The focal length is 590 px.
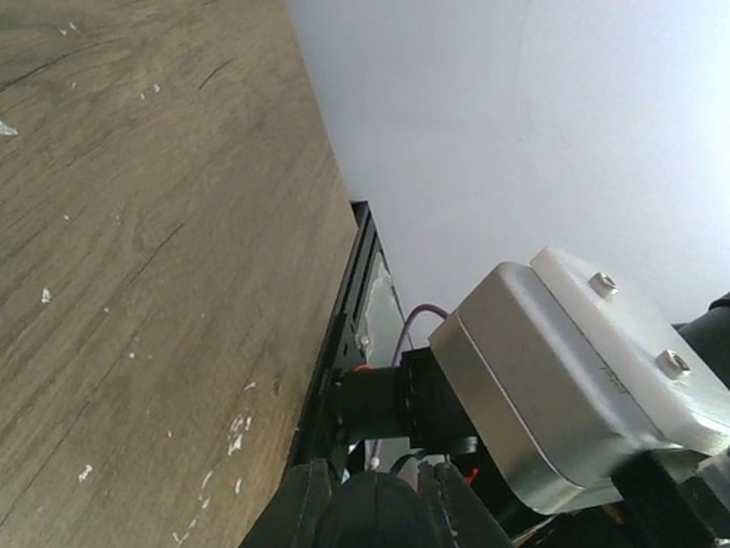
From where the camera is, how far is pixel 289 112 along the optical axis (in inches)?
21.75

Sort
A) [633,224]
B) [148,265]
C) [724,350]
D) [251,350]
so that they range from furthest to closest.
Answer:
[633,224] → [251,350] → [148,265] → [724,350]

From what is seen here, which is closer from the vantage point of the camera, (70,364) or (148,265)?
(70,364)

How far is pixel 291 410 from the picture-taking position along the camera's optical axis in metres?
0.457

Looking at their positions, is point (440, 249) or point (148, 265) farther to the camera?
point (440, 249)

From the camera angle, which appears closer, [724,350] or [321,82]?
[724,350]

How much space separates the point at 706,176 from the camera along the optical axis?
0.681 metres

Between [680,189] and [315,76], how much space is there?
1.488 ft

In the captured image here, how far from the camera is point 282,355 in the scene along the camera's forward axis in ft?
1.500

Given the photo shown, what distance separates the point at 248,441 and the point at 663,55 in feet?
1.870

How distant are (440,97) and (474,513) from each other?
64.4 centimetres

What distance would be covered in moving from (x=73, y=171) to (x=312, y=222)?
0.306 m

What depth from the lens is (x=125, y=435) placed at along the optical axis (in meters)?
0.276

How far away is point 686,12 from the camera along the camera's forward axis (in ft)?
1.929

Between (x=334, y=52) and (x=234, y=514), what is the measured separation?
1.613ft

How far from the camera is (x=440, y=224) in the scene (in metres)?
0.770

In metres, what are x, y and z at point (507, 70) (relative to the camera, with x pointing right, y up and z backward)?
(0.157, 0.224, -0.645)

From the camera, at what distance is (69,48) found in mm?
280

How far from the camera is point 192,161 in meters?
0.373

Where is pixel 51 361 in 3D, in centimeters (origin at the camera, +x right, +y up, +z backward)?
(-13.1, -3.6, -24.2)

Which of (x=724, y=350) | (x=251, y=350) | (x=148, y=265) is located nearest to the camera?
(x=724, y=350)

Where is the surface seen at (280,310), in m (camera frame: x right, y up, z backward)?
(-0.067, -0.029, -0.467)

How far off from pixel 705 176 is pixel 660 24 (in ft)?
0.626
